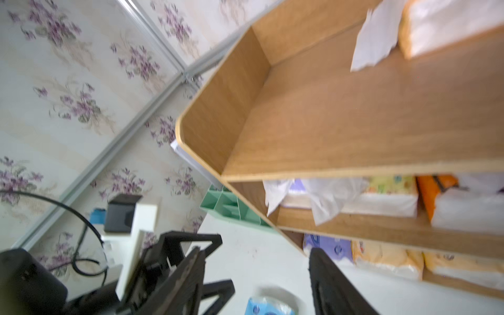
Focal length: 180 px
For the jaws to reach the white tissue located at <377, 37>, they need to travel 14 centimeters right, 11 centimeters up and 18 centimeters forward.
